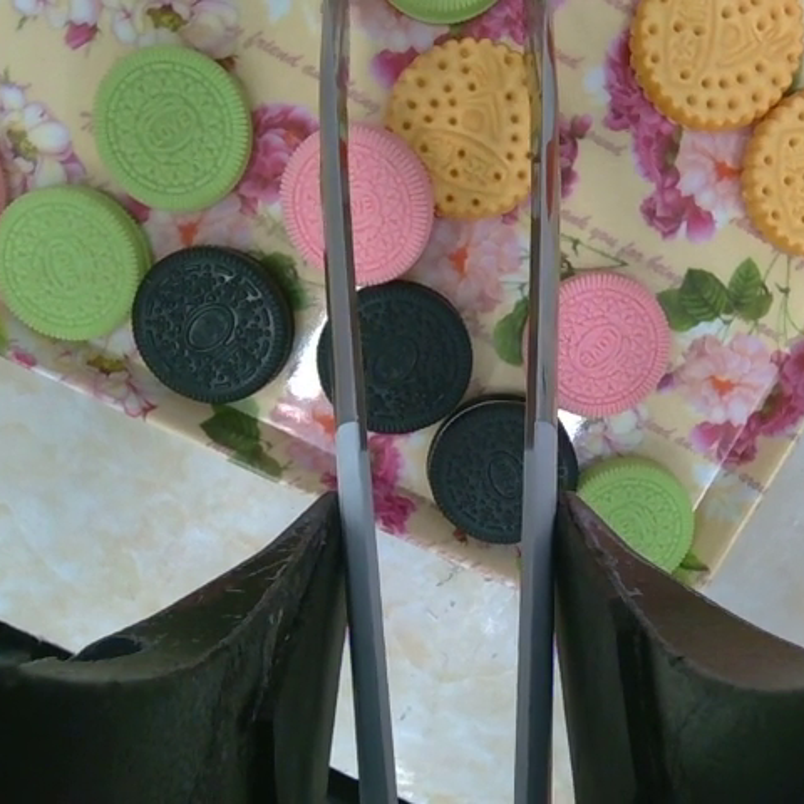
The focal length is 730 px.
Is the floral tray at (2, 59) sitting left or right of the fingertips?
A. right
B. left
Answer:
B
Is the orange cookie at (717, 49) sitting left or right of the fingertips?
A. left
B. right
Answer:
B
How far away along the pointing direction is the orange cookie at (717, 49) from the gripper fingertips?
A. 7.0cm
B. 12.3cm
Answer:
B
